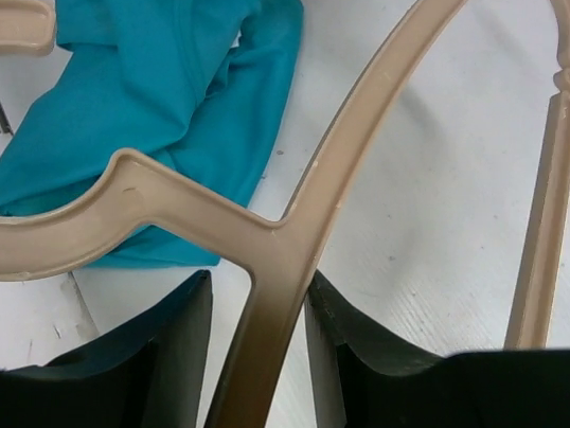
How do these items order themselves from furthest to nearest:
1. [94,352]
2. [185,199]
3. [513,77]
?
[513,77]
[185,199]
[94,352]

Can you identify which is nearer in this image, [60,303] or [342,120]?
[342,120]

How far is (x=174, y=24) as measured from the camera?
0.295 m

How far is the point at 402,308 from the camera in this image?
0.324 m

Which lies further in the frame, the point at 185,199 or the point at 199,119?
the point at 199,119

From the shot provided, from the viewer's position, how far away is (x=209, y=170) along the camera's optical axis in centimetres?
35.4

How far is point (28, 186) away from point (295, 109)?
9.00 inches

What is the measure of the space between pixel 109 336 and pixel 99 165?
27.1cm

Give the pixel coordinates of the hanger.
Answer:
(271,285)

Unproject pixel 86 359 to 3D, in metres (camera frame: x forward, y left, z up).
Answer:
(0.071, 0.035, -0.026)

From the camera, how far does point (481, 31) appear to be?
38.3 centimetres

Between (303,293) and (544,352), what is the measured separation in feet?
0.307

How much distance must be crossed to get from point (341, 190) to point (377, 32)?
308mm

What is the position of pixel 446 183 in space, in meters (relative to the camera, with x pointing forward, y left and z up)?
(0.348, -0.132, 0.025)

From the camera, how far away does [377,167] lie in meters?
0.355

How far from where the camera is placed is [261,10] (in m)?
0.369

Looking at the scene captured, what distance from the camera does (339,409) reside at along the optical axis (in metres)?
0.069

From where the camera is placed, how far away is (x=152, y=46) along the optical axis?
0.973ft
